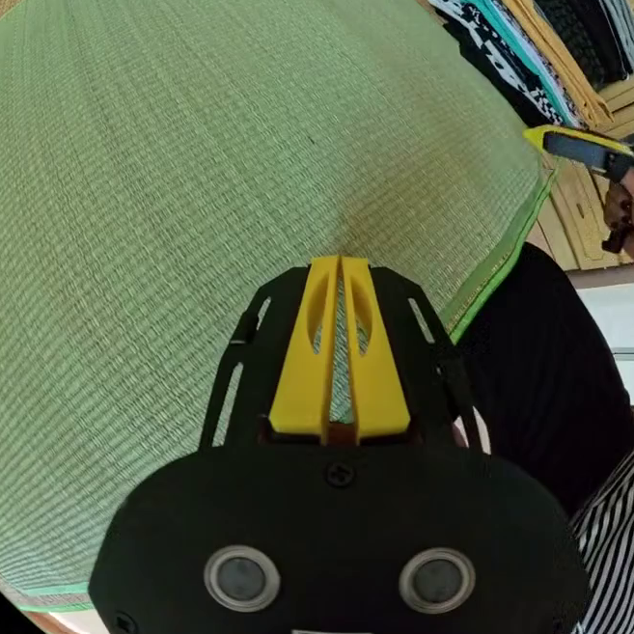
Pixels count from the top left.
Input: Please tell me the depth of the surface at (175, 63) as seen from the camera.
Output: 14.8 centimeters
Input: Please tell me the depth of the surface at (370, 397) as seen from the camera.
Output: 7.2 centimeters
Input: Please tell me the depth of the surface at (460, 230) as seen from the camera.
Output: 21.8 centimeters
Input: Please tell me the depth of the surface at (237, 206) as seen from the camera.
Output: 16.9 centimeters
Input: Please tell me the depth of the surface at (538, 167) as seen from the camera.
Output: 26.8 centimeters
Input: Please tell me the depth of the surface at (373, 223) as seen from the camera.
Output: 19.6 centimeters
